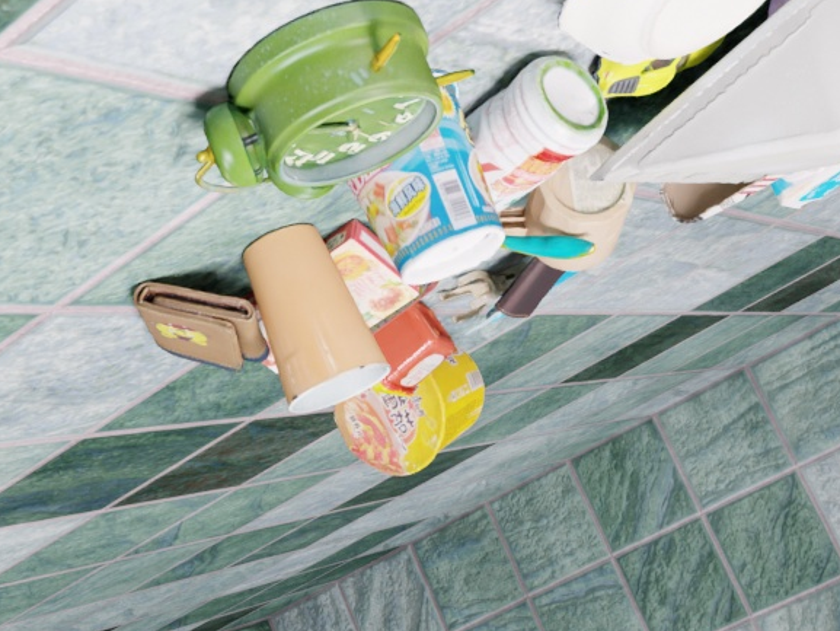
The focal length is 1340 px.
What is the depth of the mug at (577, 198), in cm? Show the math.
Opposite edges: (611, 147), (542, 260)
True size ≈ 10.7 cm
Size in pixels = √((611 − 542)² + (260 − 147)²) = 132 px
Depth = focal length × true size / size in pixels = 1340 × 10.7 / 132 = 108.6 cm
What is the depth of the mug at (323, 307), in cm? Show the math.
Opposite edges: (261, 235), (344, 401)
True size ≈ 13.5 cm
Size in pixels = √((344 − 261)² + (401 − 235)²) = 186 px
Depth = focal length × true size / size in pixels = 1340 × 13.5 / 186 = 97.3 cm
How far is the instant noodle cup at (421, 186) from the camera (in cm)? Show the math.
Opposite edges: (441, 87), (500, 253)
True size ≈ 11.1 cm
Size in pixels = √((500 − 441)² + (253 − 87)²) = 176 px
Depth = focal length × true size / size in pixels = 1340 × 11.1 / 176 = 84.5 cm
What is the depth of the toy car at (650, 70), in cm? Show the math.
Opposite edges: (594, 69), (716, 49)
True size ≈ 8.7 cm
Size in pixels = √((716 − 594)² + (69 − 49)²) = 124 px
Depth = focal length × true size / size in pixels = 1340 × 8.7 / 124 = 94.0 cm
